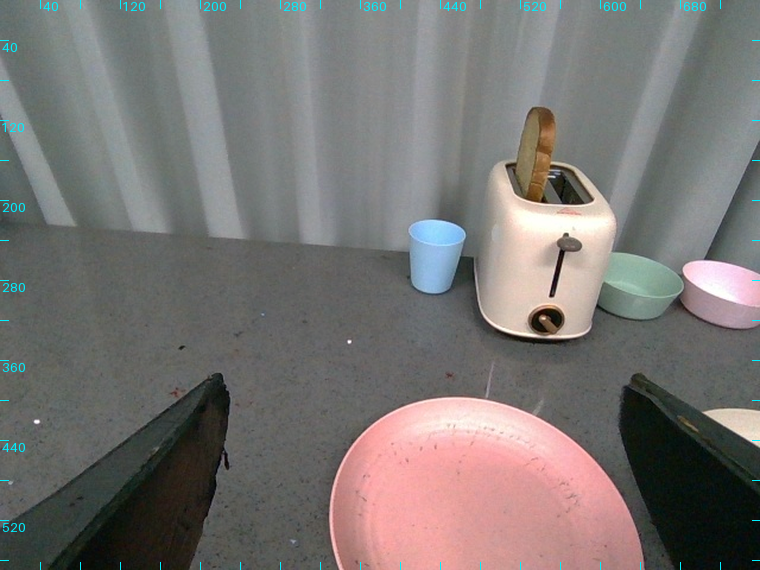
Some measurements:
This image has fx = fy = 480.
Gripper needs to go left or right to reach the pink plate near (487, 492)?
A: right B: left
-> A
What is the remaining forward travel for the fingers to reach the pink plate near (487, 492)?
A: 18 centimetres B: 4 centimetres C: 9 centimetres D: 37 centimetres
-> A
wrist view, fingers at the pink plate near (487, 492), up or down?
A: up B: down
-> B
